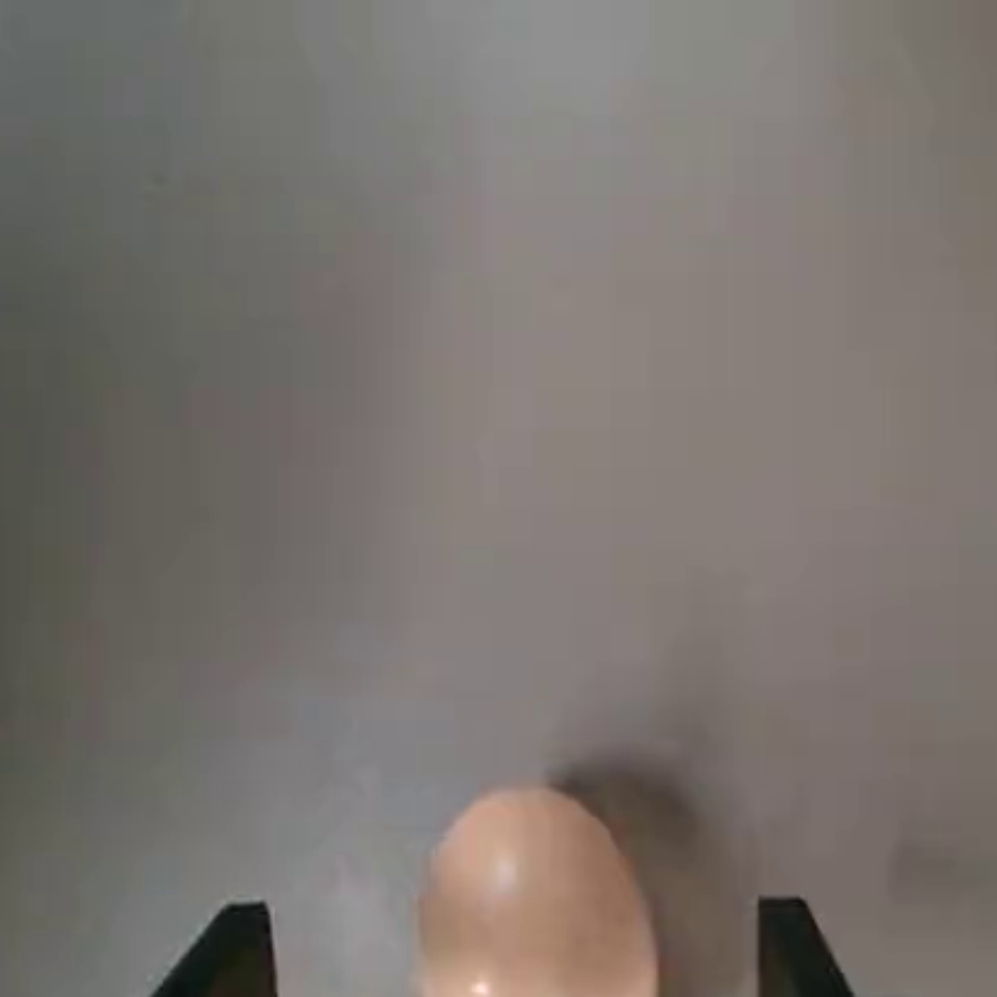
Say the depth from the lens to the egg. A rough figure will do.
16 centimetres

